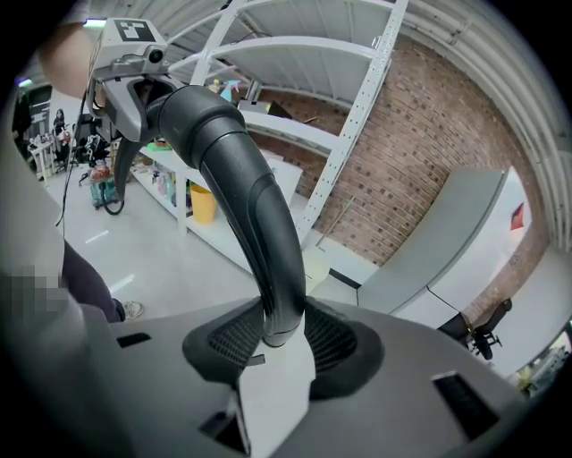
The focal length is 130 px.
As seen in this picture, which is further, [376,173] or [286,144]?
[286,144]

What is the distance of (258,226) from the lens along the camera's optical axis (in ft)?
0.311

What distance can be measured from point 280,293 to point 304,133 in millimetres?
557

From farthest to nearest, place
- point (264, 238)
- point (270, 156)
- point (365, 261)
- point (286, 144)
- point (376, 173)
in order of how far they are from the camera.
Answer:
point (365, 261) → point (286, 144) → point (376, 173) → point (270, 156) → point (264, 238)

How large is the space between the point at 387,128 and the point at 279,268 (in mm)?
1285

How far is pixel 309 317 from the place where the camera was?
0.101m

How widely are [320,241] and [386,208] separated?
0.648 metres

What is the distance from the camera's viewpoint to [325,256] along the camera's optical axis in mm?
910

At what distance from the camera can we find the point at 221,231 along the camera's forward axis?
3.447 feet

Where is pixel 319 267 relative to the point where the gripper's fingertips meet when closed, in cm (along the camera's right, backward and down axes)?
(21.7, -69.1, 15.8)

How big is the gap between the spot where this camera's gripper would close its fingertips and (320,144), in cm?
52.7

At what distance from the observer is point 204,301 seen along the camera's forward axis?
0.749 meters

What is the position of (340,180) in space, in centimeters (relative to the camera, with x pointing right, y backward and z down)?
(45.5, -103.1, -43.2)

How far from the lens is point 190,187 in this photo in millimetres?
876

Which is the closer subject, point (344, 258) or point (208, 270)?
point (208, 270)

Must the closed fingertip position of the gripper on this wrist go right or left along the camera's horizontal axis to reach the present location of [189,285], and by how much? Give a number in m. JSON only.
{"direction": "left", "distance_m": 0.656}

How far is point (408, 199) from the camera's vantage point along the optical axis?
0.859 meters

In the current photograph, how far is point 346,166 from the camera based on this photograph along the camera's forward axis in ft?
3.182

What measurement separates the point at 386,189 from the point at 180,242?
1.782 meters

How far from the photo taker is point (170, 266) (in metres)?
0.821

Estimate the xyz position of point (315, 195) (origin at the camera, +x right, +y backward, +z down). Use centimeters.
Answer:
(12.4, -52.4, -14.8)

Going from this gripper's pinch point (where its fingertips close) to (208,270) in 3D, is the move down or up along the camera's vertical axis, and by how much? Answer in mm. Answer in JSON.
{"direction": "down", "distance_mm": 237}

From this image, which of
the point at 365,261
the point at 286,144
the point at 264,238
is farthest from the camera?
the point at 365,261

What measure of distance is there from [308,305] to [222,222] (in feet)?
3.909

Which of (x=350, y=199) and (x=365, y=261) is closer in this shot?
(x=350, y=199)

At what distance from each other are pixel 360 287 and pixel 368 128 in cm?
146.5

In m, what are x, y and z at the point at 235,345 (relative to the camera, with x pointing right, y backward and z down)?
(-0.033, -0.071, 0.075)
